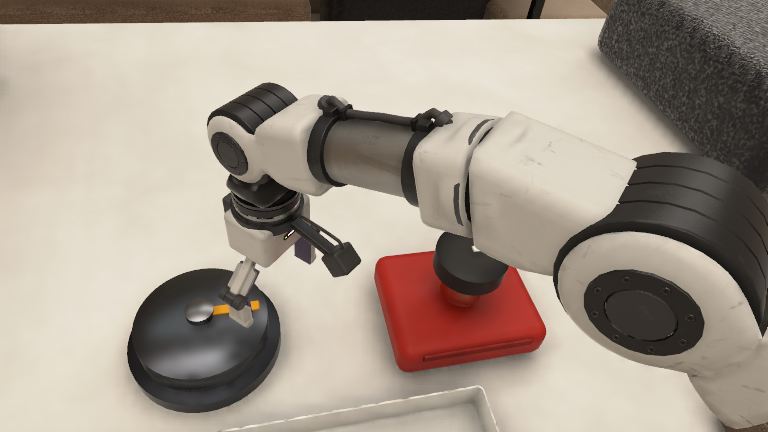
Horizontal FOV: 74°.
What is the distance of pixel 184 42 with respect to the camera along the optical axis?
4.212 feet

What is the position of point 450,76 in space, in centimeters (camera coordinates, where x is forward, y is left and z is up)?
(129.2, -16.8, 35.2)

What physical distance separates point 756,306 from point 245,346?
55.6 centimetres

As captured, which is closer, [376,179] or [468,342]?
[376,179]

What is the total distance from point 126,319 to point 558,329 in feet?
2.10

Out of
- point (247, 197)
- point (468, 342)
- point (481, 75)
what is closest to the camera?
point (247, 197)

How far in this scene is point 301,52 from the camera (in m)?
1.30

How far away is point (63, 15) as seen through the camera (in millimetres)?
2091

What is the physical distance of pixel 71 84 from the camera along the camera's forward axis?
1.11m

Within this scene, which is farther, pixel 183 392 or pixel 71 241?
pixel 71 241

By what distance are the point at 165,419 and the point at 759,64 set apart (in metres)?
1.22

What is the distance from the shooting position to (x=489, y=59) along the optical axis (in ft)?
4.50

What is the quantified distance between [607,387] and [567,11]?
2485 mm

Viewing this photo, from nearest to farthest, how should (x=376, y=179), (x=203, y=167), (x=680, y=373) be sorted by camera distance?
1. (x=376, y=179)
2. (x=680, y=373)
3. (x=203, y=167)

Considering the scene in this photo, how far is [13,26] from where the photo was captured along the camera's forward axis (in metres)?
1.26

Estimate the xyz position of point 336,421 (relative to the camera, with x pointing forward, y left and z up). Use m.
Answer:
(0.636, 0.059, -0.256)

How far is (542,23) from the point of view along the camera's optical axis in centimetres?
156.5

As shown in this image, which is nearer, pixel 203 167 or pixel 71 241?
pixel 71 241

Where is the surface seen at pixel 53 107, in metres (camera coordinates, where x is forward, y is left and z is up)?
(1.053, 0.680, 0.223)

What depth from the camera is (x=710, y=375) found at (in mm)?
263

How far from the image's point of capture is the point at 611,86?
4.377ft

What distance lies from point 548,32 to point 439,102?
21.95 inches

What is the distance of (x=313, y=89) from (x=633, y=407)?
0.90 metres
